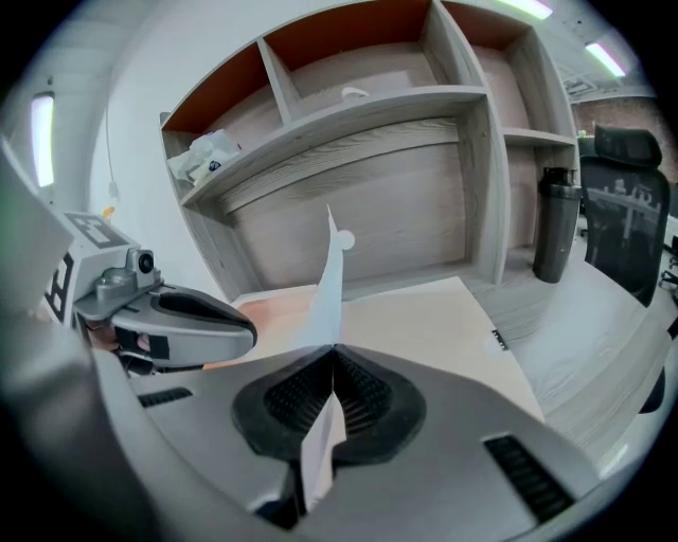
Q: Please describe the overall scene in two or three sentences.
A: The wide-angle view shows an indoor workspace with a light wooden desk and a shelving unit, with pale sheets lying on the desk surface. In the foreground, a grey gripper with dark pads grasps a thin, pale piece of material, and another gripper with black-and-white markers appears on the left. A dark bottle stands on the right side of the desk, and a black office chair is visible beyond it.
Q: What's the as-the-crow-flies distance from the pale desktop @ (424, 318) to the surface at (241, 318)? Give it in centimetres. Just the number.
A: 25.8
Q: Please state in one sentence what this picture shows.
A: A gripper holds a thin, pale, sheet-like item above a desk with wooden shelving, while a second gripper is visible on the left.
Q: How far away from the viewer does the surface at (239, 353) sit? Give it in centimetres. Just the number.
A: 10.1
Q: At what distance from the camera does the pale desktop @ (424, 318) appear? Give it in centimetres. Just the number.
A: 23.9
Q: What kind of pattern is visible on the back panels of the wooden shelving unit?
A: Wood grain
